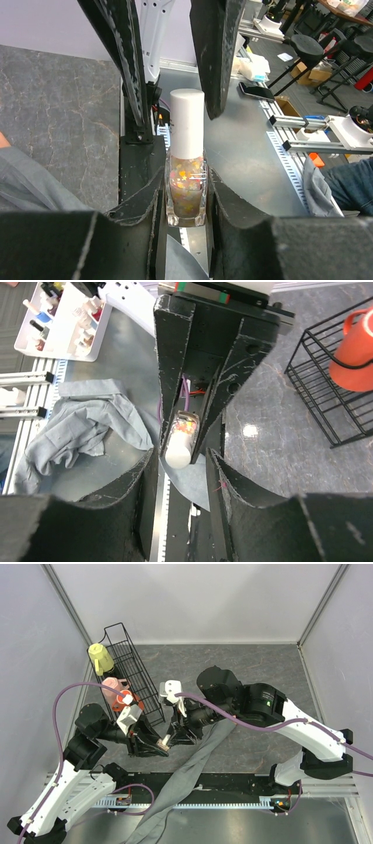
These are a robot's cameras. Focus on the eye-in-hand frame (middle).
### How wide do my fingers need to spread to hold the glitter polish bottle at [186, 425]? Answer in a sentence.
From the image, the width of the glitter polish bottle at [186, 425] is estimated at 2 cm.

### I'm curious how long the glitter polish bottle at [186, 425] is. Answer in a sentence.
At full length, the glitter polish bottle at [186, 425] measures close to 4 cm.

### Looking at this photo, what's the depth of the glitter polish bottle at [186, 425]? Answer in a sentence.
Measured from the camera, the glitter polish bottle at [186, 425] is 17 cm away.

